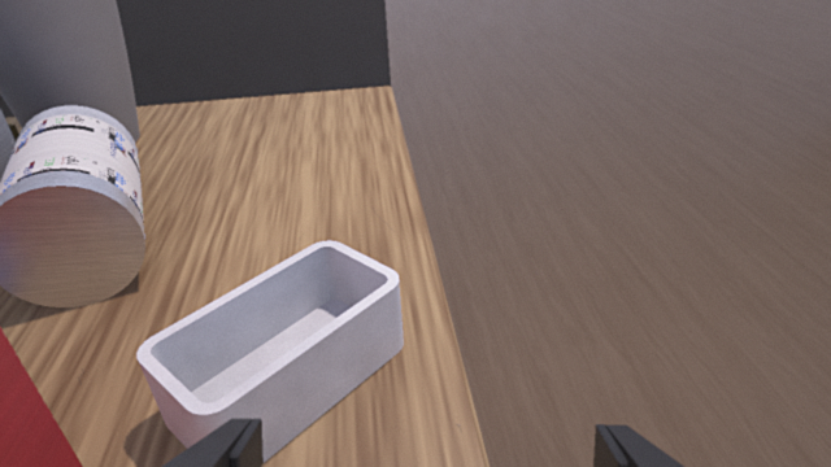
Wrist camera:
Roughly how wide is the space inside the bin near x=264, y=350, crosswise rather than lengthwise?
38 millimetres

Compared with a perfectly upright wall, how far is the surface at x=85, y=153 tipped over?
62°

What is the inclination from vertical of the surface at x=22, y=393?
0°

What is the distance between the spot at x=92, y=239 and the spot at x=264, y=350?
95 millimetres

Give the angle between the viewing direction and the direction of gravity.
57°

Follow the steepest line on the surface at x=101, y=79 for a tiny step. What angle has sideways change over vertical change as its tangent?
7°

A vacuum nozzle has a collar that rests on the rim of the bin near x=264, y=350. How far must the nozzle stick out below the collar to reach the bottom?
28 millimetres

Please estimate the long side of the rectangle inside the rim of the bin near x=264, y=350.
79 millimetres

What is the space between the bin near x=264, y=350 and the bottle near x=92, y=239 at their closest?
72 millimetres

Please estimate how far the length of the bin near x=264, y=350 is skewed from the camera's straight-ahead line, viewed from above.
43°

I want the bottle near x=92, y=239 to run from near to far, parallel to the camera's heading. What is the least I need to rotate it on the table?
22°

